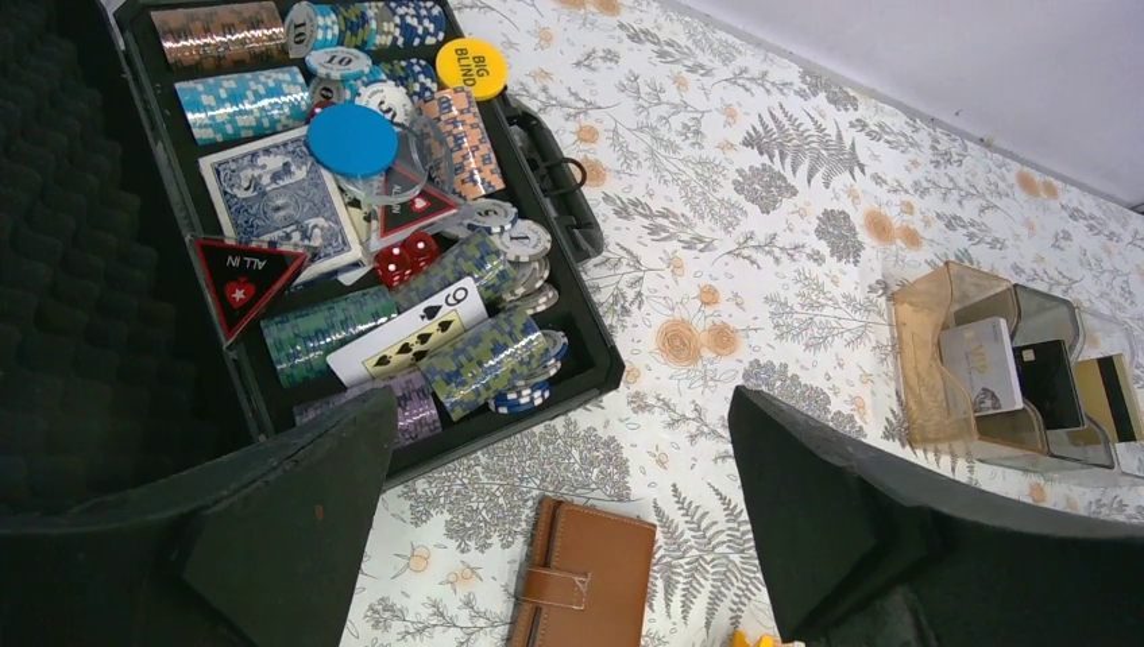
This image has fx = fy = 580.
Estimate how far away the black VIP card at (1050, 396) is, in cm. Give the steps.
Actual span: about 8.2 cm
Edges: (1037, 342), (1059, 429)
Span in the image = sqrt((1059 - 1037)^2 + (429 - 342)^2) = 90 px
Distance = focal length * actual span / span in the image = 580 * 8.2 / 90 = 52.8 cm
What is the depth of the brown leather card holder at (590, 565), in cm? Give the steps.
Actual span: about 8.0 cm
Edges: (526, 571), (645, 598)
Span in the image = sqrt((645 - 526)^2 + (598 - 571)^2) = 122 px
Distance = focal length * actual span / span in the image = 580 * 8.0 / 122 = 38.0 cm
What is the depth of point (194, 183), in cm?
31.8
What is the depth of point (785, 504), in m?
0.112
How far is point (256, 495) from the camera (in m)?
0.082
